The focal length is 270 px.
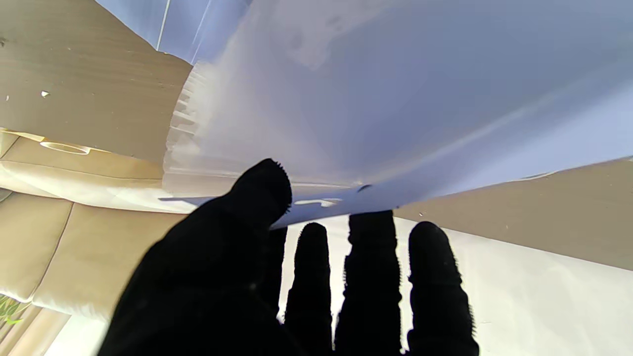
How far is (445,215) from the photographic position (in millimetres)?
405

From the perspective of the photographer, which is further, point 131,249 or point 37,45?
point 131,249

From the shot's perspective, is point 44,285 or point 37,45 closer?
point 37,45

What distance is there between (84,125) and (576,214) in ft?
2.433

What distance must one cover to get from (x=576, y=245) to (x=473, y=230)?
125 millimetres

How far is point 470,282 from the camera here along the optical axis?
39.8cm

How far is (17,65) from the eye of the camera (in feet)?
1.172

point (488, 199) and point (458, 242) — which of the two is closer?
point (488, 199)

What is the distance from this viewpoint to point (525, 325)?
1.198 ft

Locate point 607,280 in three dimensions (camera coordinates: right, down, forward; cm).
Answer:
(43.9, 14.1, 38.5)

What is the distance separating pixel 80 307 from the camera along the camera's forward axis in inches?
18.16

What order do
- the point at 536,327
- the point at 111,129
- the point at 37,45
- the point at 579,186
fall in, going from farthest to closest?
the point at 111,129
the point at 536,327
the point at 37,45
the point at 579,186

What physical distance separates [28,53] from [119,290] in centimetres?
37.3

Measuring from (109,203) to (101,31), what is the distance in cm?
46.0

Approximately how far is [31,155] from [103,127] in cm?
35.8

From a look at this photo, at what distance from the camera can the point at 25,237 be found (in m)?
0.572

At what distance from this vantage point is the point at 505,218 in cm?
35.9

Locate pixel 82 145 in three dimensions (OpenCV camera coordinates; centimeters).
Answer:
(-48.5, -8.2, 57.8)

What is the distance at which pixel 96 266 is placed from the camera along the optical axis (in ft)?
1.662

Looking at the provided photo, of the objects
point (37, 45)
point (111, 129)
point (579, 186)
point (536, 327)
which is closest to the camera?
point (579, 186)

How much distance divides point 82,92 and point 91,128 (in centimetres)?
12.7

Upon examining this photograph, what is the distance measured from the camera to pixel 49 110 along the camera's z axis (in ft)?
1.519

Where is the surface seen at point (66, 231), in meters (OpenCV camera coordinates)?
(-0.521, 0.104, 0.579)
